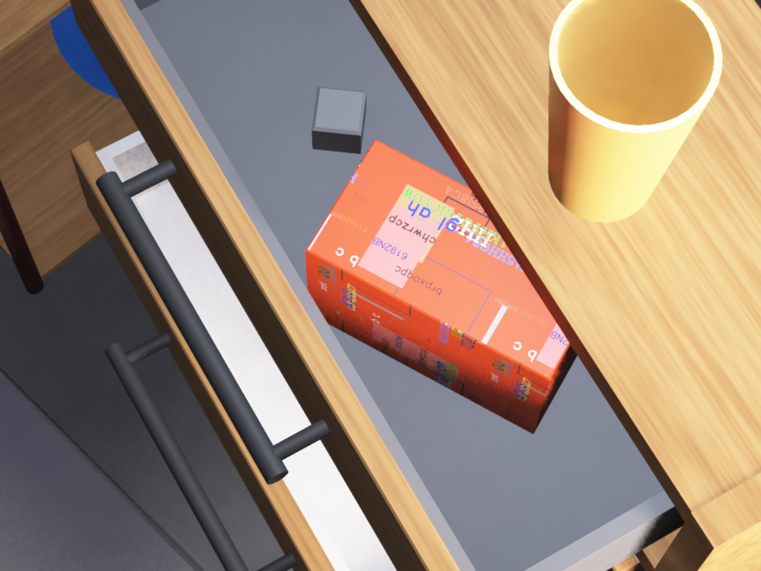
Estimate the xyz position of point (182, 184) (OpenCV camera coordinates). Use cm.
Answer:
(-9.3, -4.7, 90.1)

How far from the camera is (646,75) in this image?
0.793m

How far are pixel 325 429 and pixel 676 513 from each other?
0.518 feet

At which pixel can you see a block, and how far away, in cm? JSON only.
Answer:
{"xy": [339, 120], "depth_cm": 92.6}

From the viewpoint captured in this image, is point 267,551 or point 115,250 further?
point 267,551

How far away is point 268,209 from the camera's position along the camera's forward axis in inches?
36.81

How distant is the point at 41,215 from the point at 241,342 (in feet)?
1.062

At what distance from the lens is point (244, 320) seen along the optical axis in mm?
1133

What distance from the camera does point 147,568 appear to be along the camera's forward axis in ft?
6.978

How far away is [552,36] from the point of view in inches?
28.93

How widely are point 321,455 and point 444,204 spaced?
0.966 ft

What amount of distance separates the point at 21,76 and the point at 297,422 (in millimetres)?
457

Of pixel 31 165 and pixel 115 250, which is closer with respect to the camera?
pixel 115 250

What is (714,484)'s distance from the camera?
0.785 m

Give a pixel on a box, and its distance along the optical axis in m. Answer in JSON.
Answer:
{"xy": [436, 288], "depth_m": 0.835}

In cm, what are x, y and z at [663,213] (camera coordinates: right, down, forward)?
(12.2, -3.1, 82.8)

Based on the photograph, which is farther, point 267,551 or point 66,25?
point 66,25

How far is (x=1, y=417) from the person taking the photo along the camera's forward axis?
2.187 m

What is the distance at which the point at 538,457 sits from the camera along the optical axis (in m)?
0.892
